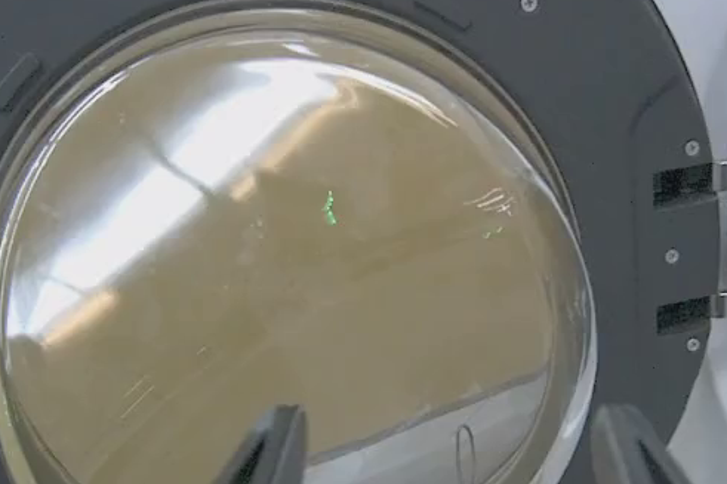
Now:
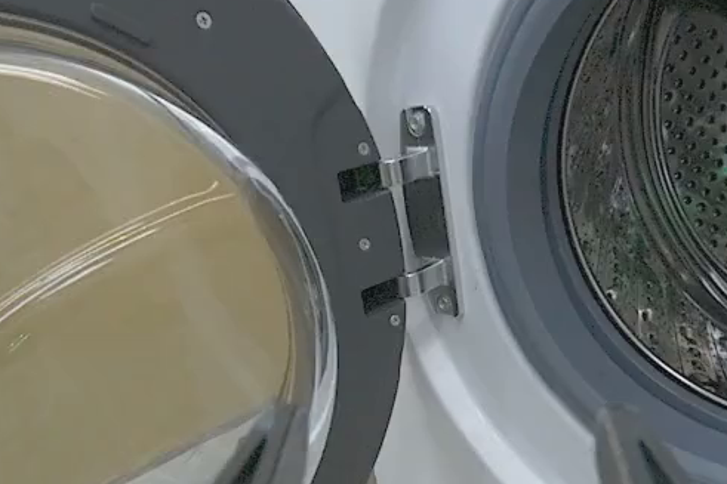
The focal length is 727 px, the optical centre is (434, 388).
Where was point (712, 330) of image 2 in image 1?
out of view
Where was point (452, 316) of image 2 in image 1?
out of view
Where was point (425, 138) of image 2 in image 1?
out of view
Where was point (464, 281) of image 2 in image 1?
out of view
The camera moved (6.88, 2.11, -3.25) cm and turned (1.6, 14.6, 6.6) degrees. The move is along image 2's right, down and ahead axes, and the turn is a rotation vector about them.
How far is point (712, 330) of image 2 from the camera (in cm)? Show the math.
Match in image 1: out of view, so can't triangulate
Depth by eye: about 74.3 cm
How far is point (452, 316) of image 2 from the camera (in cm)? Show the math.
Match in image 1: out of view, so can't triangulate
Depth by eye: about 51.8 cm
